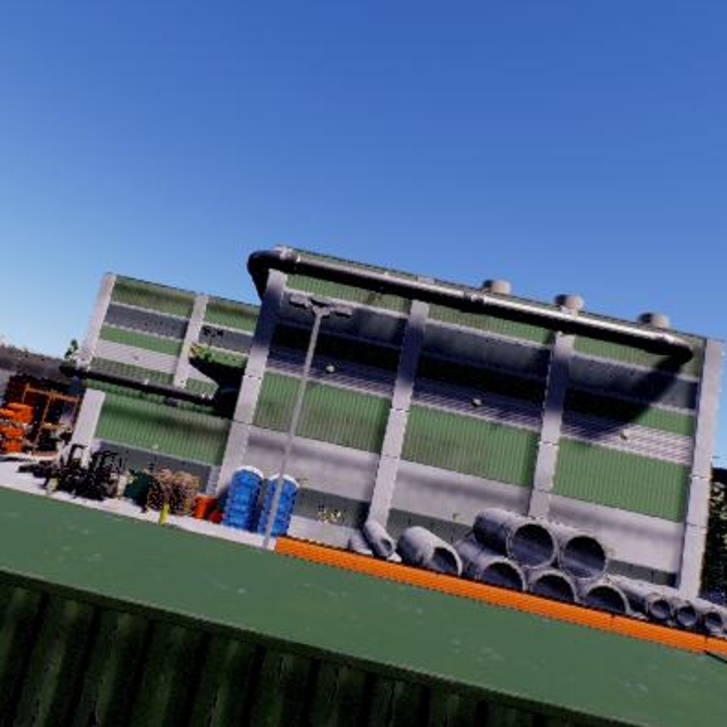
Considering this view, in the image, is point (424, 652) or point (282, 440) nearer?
point (424, 652)

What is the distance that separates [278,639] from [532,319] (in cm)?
3037

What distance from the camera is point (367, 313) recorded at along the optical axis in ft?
107

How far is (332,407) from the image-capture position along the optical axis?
31512 millimetres

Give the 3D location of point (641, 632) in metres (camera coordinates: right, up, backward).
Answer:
(9.72, -9.48, -21.78)

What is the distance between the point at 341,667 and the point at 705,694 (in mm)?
2267

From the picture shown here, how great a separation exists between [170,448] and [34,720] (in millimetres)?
29592

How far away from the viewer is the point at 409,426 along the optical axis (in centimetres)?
3167

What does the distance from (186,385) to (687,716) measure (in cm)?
4675

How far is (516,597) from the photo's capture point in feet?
71.1

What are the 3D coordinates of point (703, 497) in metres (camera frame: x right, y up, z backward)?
(17.50, -6.94, -31.99)

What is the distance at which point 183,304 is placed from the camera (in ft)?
157

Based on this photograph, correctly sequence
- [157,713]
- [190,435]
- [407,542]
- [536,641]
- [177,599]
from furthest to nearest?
[190,435] > [407,542] > [536,641] > [177,599] > [157,713]

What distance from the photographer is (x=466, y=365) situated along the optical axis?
3240cm

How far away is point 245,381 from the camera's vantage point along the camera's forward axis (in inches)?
1228

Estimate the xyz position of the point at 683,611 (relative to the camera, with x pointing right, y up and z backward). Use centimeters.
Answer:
(1338, -1046, -2609)

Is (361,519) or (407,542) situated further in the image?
(361,519)

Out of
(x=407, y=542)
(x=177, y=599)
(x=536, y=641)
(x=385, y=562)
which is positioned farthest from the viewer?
(x=407, y=542)

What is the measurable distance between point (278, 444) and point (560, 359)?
15802 millimetres

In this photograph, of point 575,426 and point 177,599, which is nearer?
point 177,599

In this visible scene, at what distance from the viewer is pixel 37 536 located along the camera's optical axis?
334 cm

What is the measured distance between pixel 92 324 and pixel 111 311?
1794 millimetres

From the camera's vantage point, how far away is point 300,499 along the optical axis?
3077 cm
